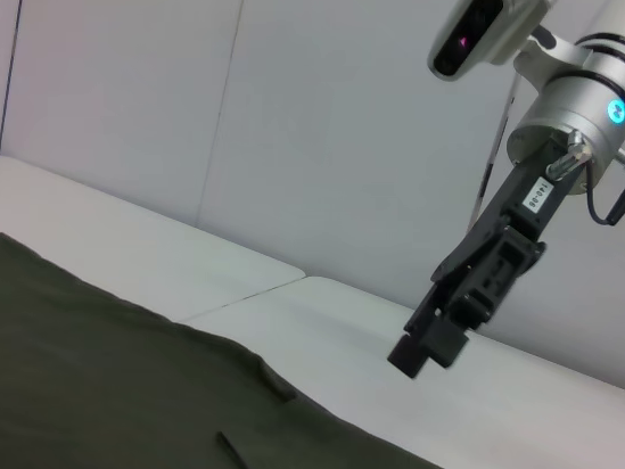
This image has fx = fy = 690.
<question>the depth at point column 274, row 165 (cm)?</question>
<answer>87.5 cm.</answer>
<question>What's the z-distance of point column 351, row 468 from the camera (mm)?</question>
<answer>452 mm.</answer>
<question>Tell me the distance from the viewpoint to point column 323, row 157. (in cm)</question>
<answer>84.7 cm.</answer>
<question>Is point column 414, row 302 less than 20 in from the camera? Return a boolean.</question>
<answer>False</answer>
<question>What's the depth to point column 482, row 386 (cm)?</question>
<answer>65.4 cm.</answer>
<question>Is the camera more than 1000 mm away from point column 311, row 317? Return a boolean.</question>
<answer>False</answer>
